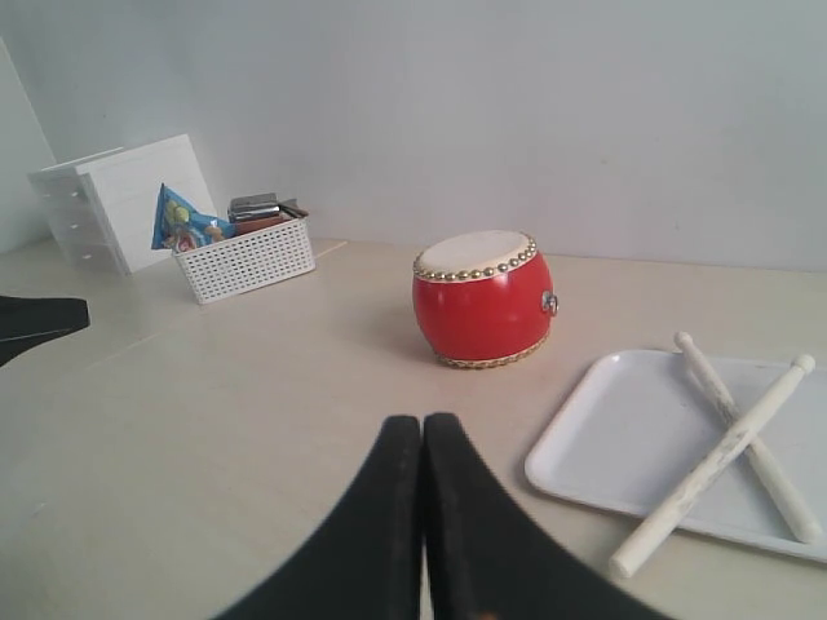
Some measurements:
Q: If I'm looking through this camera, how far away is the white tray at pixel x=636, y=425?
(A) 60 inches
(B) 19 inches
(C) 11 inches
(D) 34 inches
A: (B) 19 inches
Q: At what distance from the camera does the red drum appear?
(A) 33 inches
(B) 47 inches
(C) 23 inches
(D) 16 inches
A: (C) 23 inches
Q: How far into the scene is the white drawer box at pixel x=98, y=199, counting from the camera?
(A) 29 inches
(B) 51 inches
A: (B) 51 inches
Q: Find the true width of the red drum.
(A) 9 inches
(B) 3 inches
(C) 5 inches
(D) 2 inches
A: (C) 5 inches
